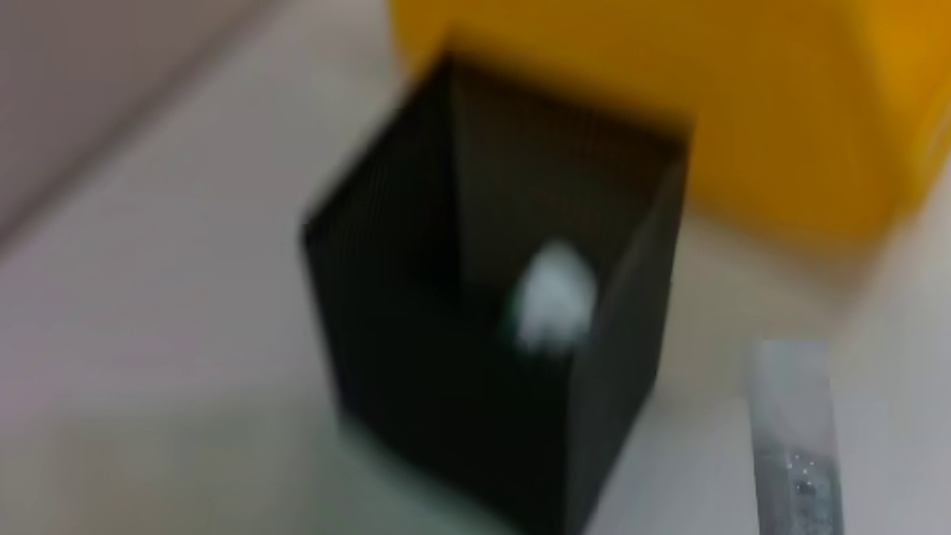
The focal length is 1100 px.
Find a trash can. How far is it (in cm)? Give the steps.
Location: (490, 168)
Edges: (404, 460), (574, 102)
Size in the image = √((574 − 404)² + (460 − 102)²) = 396 px
Actual size ≈ 10.9 cm
Distance from the camera = focal length × actual size ÷ size in the image = 1100 × 10.9 ÷ 396 = 30.3 cm
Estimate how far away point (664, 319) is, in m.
0.32
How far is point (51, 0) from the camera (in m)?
0.38
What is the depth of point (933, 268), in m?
0.37
